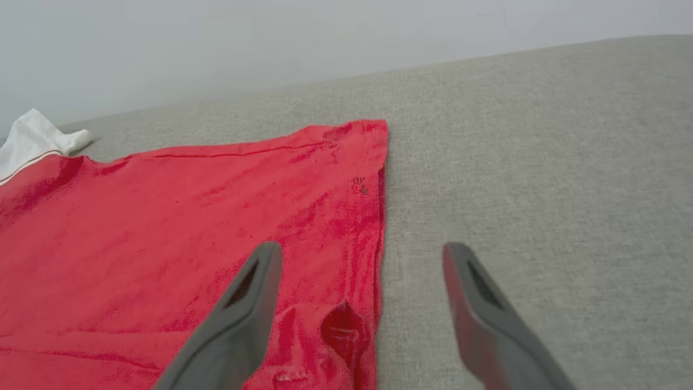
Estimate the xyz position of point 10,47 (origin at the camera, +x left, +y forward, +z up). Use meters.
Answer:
(0.460, 0.569, 0.202)

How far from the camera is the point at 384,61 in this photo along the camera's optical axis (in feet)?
1.829

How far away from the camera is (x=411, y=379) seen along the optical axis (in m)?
0.161

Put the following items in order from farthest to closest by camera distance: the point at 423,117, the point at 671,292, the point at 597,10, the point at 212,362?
the point at 597,10
the point at 423,117
the point at 671,292
the point at 212,362

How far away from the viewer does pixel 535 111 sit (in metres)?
0.281

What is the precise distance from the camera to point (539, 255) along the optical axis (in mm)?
193

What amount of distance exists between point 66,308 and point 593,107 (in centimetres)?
34.9

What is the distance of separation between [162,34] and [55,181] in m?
0.305

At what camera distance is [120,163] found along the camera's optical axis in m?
0.321

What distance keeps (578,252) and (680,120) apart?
13.9 cm

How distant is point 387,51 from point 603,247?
1.383 ft

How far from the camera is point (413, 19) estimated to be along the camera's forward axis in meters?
0.521

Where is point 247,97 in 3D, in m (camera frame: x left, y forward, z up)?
(0.093, 0.395, 0.092)

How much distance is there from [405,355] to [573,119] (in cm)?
19.7

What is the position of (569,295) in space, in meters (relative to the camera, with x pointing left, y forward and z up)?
(-0.100, 0.175, -0.045)

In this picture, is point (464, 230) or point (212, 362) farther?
point (464, 230)

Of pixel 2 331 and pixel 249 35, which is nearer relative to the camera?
pixel 2 331

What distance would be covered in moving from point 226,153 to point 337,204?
113 millimetres

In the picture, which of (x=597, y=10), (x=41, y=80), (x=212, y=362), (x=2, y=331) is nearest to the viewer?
(x=212, y=362)

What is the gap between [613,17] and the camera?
50.5cm

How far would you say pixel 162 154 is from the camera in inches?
12.57

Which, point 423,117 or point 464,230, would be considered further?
point 423,117

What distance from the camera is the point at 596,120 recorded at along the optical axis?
0.262 metres
